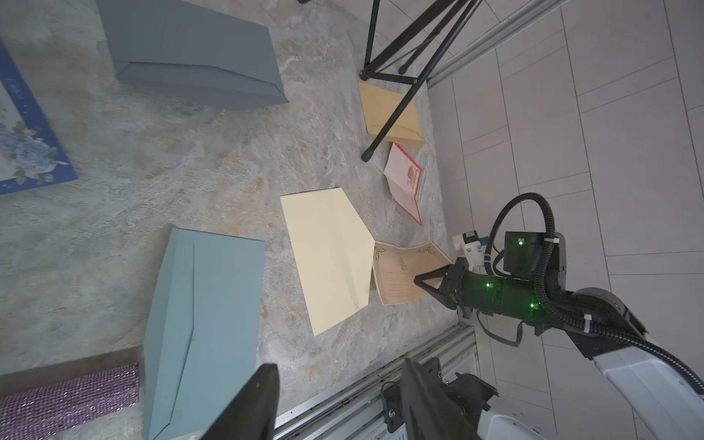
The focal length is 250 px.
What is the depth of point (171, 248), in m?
0.29
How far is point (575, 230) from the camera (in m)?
0.56
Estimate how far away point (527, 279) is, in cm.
34.9
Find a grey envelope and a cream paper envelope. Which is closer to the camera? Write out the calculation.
Grey envelope: at (194, 52), depth ≈ 33.0 cm
Cream paper envelope: at (331, 237), depth ≈ 44.0 cm
Depths: 33.0 < 44.0
Closer: grey envelope
